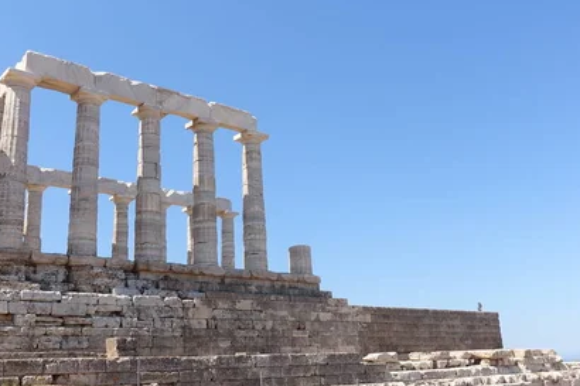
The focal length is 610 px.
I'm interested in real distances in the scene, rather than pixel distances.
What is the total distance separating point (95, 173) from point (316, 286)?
10667 millimetres

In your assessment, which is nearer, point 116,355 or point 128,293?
point 116,355

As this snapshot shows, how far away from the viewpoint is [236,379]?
48.5ft

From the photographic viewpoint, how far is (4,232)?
766 inches

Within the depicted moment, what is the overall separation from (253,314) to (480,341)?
15529 mm

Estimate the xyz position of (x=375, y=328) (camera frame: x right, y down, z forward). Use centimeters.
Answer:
(360, 573, 2618)

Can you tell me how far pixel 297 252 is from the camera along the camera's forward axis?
27161 millimetres

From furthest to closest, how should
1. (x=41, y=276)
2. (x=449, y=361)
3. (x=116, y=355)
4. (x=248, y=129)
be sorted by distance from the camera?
1. (x=248, y=129)
2. (x=449, y=361)
3. (x=41, y=276)
4. (x=116, y=355)

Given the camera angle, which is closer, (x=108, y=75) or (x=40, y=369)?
(x=40, y=369)

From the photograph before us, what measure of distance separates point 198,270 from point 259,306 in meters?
3.17

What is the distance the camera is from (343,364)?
1718cm

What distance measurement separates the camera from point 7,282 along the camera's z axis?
16942 millimetres

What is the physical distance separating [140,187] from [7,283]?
7910 millimetres

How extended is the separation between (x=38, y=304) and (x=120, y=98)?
33.0 ft

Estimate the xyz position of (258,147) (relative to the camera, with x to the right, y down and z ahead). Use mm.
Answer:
(-1495, -2116, 28458)

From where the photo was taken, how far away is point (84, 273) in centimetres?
1987

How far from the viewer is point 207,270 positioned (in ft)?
77.0

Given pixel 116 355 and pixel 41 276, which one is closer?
pixel 116 355

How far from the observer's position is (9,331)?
15.5 meters

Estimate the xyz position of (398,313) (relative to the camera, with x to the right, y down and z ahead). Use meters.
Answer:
(4.79, 5.34, 27.58)

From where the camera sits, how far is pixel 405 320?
27.8 metres

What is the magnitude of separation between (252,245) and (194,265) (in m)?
3.61

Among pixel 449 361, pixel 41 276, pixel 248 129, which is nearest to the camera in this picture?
pixel 41 276
